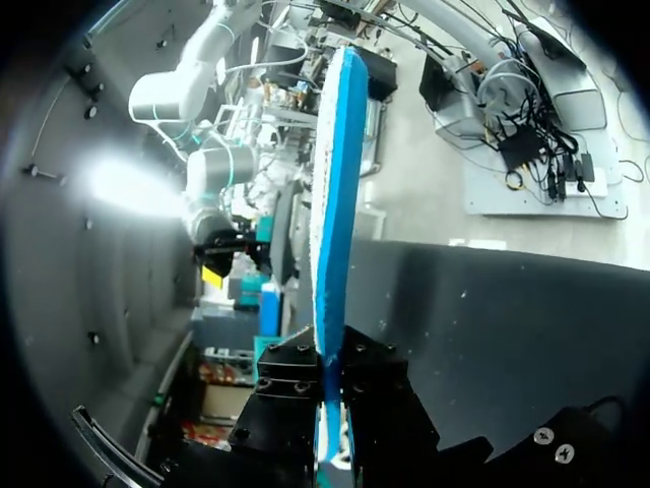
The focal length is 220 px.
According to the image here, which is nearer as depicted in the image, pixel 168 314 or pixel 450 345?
pixel 450 345

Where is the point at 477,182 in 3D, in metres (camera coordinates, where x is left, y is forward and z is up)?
(-0.665, 0.769, 0.302)

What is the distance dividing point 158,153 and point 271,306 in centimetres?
338.3

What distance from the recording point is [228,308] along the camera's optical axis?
1.948 meters

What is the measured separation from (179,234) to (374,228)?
4.391 metres

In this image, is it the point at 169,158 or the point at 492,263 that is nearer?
the point at 492,263

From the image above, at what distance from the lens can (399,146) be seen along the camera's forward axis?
4.930ft

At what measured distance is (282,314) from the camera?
1.553 meters

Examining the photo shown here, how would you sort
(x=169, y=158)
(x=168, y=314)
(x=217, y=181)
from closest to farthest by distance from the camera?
(x=217, y=181)
(x=169, y=158)
(x=168, y=314)

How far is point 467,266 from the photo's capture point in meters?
0.174

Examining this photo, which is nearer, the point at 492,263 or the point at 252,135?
the point at 492,263

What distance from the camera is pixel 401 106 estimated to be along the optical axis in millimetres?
1472

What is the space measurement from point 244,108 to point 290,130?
1941mm

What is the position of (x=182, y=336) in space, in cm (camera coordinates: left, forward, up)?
(347.0, 386.1, -202.5)

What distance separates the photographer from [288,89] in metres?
1.865

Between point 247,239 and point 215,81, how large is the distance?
4692 mm

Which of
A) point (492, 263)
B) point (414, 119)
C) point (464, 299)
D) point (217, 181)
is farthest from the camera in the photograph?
point (414, 119)

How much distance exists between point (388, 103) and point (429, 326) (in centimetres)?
213.9

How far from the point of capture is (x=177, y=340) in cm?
361.3

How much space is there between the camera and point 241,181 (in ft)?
1.611

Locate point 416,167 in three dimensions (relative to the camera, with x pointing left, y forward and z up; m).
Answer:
(-0.589, 1.304, 0.560)

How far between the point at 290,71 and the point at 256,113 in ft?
1.951

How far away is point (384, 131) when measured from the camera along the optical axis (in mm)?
1726
